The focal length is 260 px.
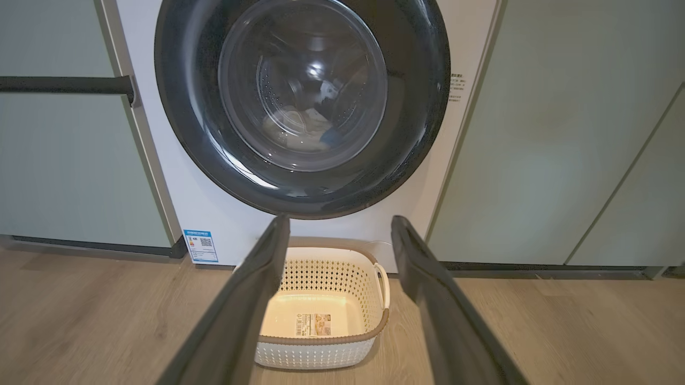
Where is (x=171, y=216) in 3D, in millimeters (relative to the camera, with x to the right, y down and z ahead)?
(-409, 73, 622)

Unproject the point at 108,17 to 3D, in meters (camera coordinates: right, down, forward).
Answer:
(-0.380, -0.277, 0.401)

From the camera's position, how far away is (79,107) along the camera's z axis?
0.476 meters

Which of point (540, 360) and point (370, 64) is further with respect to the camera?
point (540, 360)

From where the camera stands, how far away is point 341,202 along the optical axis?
536 mm

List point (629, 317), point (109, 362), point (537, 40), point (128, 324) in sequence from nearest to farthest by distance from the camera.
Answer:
point (537, 40) → point (109, 362) → point (128, 324) → point (629, 317)

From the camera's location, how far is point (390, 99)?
449 mm

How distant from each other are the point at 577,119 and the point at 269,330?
0.780 meters

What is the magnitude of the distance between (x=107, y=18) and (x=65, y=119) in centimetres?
23.4

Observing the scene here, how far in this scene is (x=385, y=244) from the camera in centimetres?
66.3

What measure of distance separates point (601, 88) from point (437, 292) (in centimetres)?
64.3

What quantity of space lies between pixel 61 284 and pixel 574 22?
4.164ft

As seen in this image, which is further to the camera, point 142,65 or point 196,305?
point 196,305

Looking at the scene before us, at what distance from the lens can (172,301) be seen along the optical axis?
639 mm

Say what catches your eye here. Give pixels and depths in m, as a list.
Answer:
- dark bar handle [65,84]: 0.457 m

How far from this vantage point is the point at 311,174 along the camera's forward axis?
53.2 centimetres

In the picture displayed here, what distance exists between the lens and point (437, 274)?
0.232 feet

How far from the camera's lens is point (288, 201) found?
0.543m
